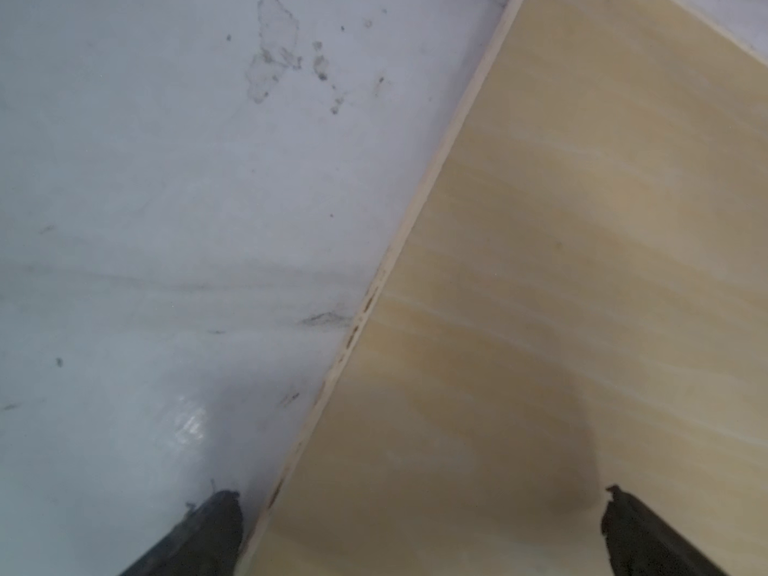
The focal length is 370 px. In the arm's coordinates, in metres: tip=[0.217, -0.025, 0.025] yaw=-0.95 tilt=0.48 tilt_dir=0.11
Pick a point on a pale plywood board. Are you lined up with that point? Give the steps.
Pale plywood board: pixel (665, 304)
Where the gripper would land: (423, 491)
Error right in the picture: about 0.078 m
Error up in the picture: about 0.050 m
Picture right, in the arm's axes = (cos(yaw), sin(yaw)) = (cos(-0.95), sin(-0.95)) = (0.582, -0.813)
Picture up, in the arm's axes = (-sin(yaw), cos(yaw)) = (0.813, 0.582)
Move = error right * picture right + error up * picture up = 0.078 * (0.582, -0.813) + 0.050 * (0.813, 0.582) = (0.086, -0.034) m
Target = tip + move = (0.217, -0.025) + (0.086, -0.034) = (0.303, -0.059) m
Length of the move = sqrt(0.086^2 + (-0.034)^2) = 0.092 m
Lined up (within 0.02 m)? 0.092 >= 0.02, so no
